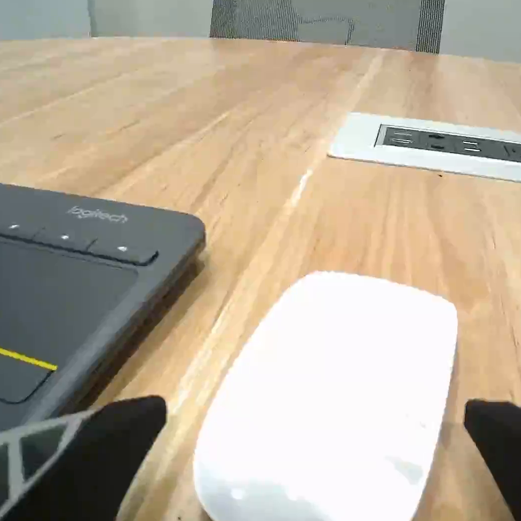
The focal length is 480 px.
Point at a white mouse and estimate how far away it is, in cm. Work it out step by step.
Position in the image: (318, 435)
Edges: (222, 383), (434, 451)
Span in the image = √((434 − 222)² + (451 − 383)²) = 223 px
Physical span ≈ 5.7 cm
Distance from the camera = focal length × physical span ÷ span in the image = 480 × 5.7 ÷ 223 = 12.3 cm
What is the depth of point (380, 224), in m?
0.25
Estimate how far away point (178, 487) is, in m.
0.12
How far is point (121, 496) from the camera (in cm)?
9.4
